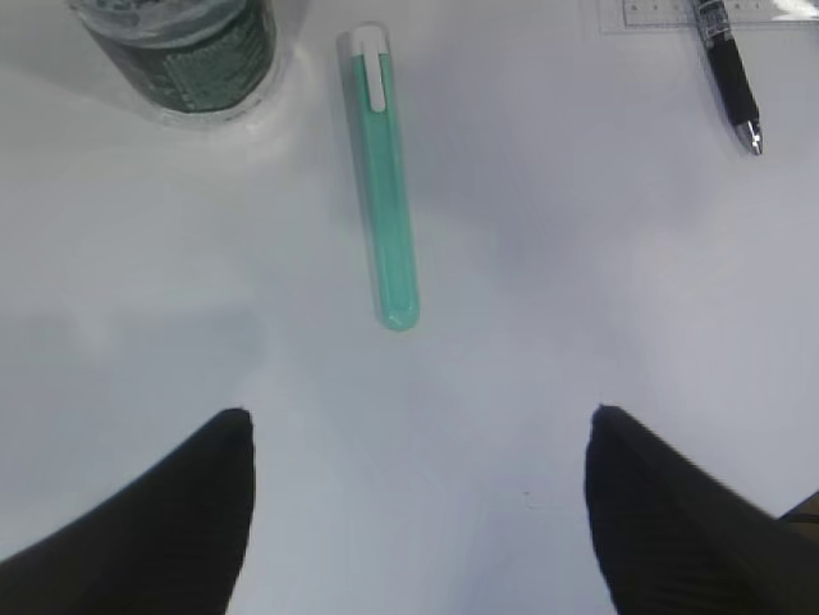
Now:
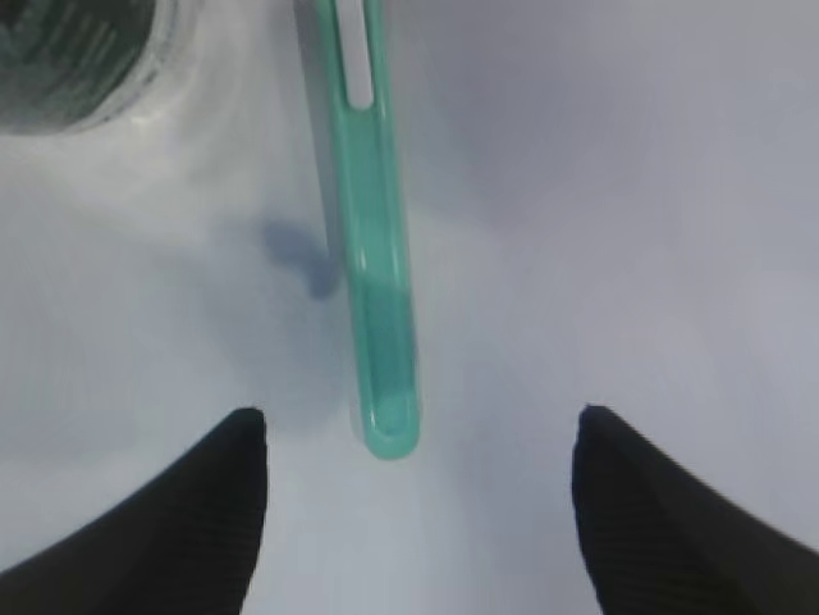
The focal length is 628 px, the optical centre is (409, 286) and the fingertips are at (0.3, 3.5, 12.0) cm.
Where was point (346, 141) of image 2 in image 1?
[369, 130]
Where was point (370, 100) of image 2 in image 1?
[383, 106]
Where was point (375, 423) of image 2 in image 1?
[389, 302]
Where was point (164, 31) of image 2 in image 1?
[271, 78]
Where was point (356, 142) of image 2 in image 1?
[374, 131]
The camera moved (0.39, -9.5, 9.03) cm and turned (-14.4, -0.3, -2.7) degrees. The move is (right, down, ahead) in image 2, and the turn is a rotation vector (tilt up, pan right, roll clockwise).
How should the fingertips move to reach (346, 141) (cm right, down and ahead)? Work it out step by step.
Match in image 1: (369, 130)
Lens distortion: small
Without the rotation = (369, 130) rotated by (14.4, 0.3, 2.7) degrees = (381, -55)
Parallax in y = -55 − 141 = -196 px
Pixels from centre = -55 − 286 = -341 px
Depth = (focal length × move down − pixels from centre × move ahead) / parallax = (628 × (-9.5) − (-341) × 9.03) / (-196) = (-5966 − (-3079.23)) / (-196) = -2886.77 / (-196) = 14.7 cm
Right of the camera = (x − centre x) × depth / focal length = (346 − 409) × 14.7 / 628 = -1.5 cm
Down from the camera = (y − centre y) × depth / focal length = (141 − 286) × 14.7 / 628 = -3.4 cm
From the fingertips = (right, down, depth) − fingertips = (-1.5, -3.4, 14.7) − (0.3, 3.5, 12.0) = (-1.8, -6.9, 2.7) cm
Would closing now pinch that exact spot? no
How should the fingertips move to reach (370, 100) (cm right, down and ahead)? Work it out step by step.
Match in image 1: (383, 106)
Lens distortion: small
Without the rotation = (383, 106) rotated by (14.4, 0.3, 2.7) degrees = (397, -83)
Parallax in y = -83 − 100 = -183 px
Pixels from centre = -83 − 286 = -369 px
Depth = (focal length × move down − pixels from centre × move ahead) / parallax = (628 × (-9.5) − (-369) × 9.03) / (-183) = (-5966 − (-3332.07)) / (-183) = -2633.93 / (-183) = 14.4 cm
Right of the camera = (x − centre x) × depth / focal length = (370 − 409) × 14.4 / 628 = -0.9 cm
Down from the camera = (y − centre y) × depth / focal length = (100 − 286) × 14.4 / 628 = -4.3 cm
From the fingertips = (right, down, depth) − fingertips = (-0.9, -4.3, 14.4) − (0.3, 3.5, 12.0) = (-1.2, -7.8, 2.4) cm
Would closing now pinch that exact spot? no
